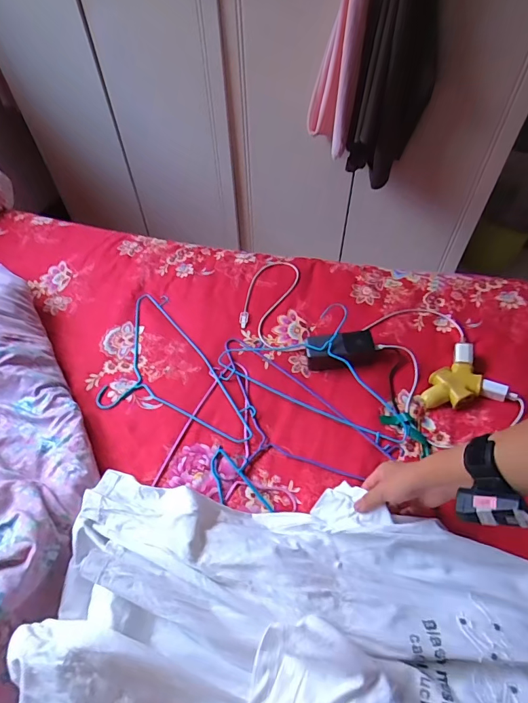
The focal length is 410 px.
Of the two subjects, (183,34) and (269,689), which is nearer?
(269,689)

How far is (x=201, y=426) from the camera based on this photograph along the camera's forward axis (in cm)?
74.6

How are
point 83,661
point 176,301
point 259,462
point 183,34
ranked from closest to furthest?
point 83,661 → point 259,462 → point 176,301 → point 183,34

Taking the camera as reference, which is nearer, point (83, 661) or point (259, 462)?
point (83, 661)

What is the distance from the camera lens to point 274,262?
0.950 meters

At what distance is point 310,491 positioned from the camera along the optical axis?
667 millimetres

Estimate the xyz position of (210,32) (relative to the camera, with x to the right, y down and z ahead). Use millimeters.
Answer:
(-134, -795, 1030)

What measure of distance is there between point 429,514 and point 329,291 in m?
0.487

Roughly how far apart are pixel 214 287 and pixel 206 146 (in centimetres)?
61.3

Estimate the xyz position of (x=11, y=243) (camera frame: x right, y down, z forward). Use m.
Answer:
(-0.634, -0.271, 1.038)

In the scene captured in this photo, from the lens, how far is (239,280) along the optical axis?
3.060ft

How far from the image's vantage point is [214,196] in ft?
4.851

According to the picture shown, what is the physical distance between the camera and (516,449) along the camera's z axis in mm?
429

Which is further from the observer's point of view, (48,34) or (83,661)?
(48,34)

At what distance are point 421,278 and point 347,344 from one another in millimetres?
259

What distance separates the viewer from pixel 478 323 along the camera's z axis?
82.2 cm

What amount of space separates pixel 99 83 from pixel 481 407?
133.2cm

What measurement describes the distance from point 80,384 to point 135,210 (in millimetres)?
1006

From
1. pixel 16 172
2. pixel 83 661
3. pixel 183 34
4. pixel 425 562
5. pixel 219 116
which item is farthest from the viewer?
pixel 16 172

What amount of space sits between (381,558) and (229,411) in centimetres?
34.1

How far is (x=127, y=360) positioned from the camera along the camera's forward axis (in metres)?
0.840

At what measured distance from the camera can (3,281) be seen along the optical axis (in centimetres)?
85.3

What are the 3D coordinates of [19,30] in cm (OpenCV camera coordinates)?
(-68.5, -90.1, 115.9)
